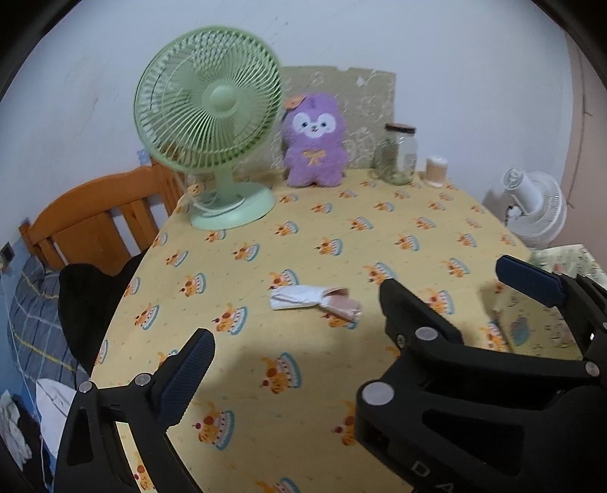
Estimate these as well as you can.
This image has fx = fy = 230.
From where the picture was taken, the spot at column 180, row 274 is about 295 mm away.
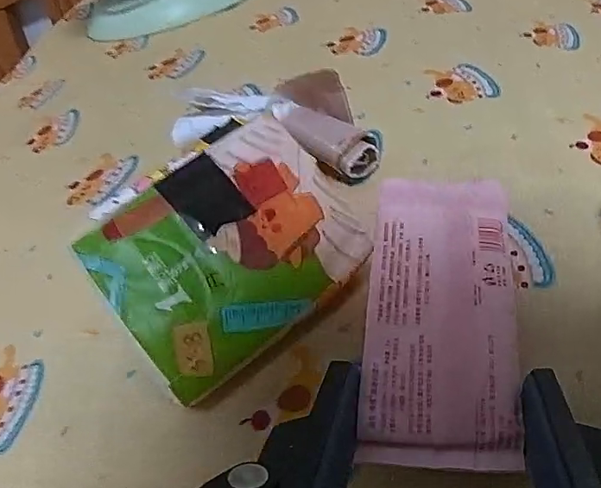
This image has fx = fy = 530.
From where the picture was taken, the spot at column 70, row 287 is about 199 mm away.
